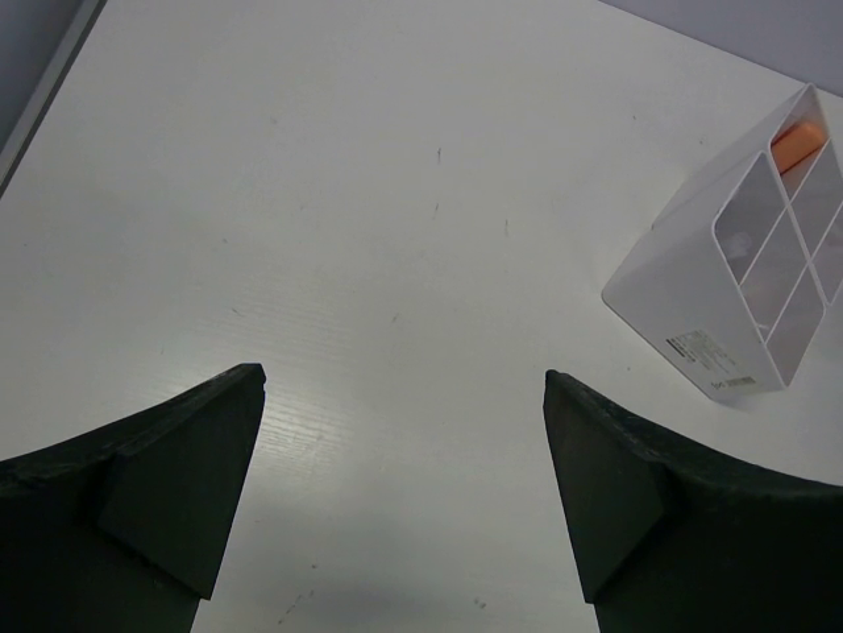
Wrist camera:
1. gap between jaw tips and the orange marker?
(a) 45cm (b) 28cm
a
